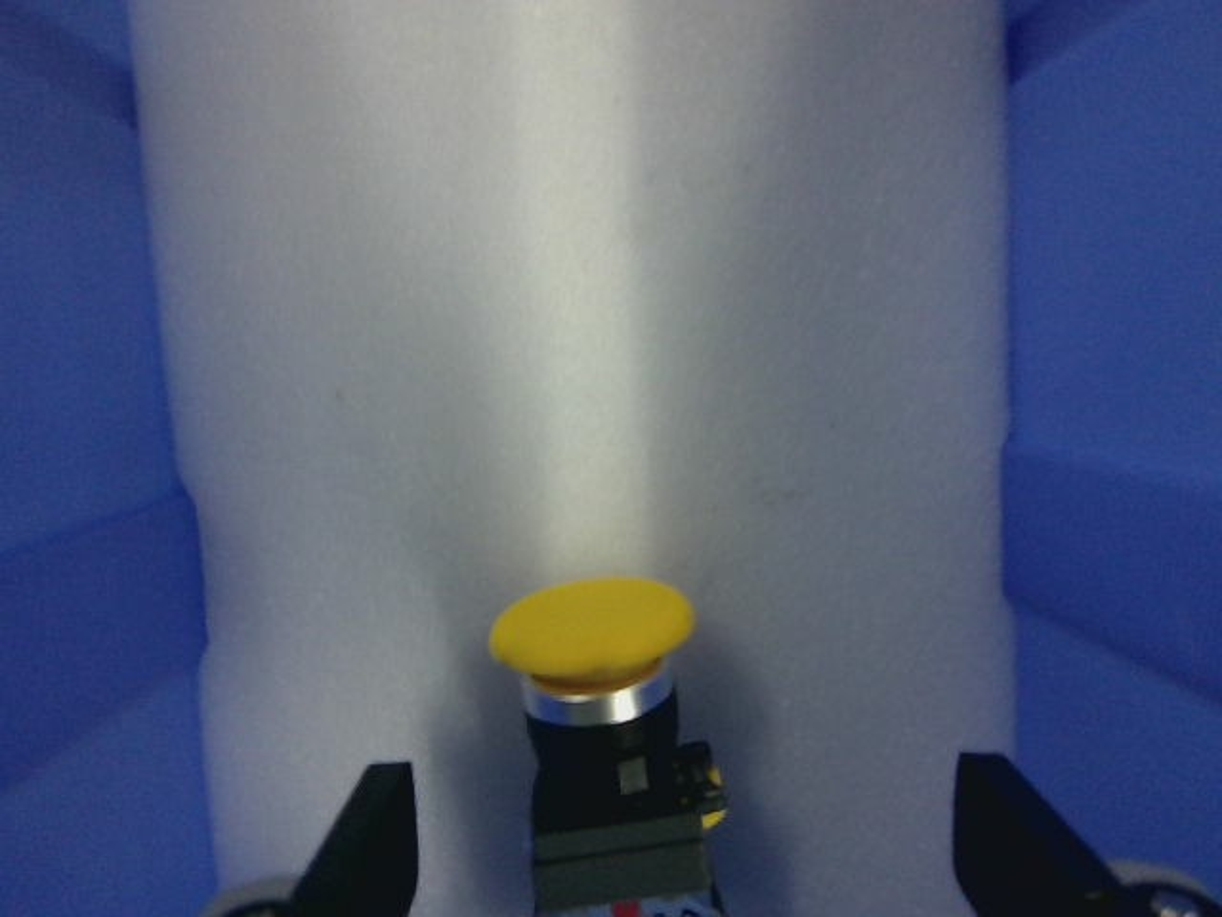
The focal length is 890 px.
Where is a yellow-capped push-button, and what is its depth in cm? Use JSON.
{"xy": [592, 635], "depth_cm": 16.5}
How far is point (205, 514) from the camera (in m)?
0.18
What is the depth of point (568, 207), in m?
0.18
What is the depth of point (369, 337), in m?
0.18
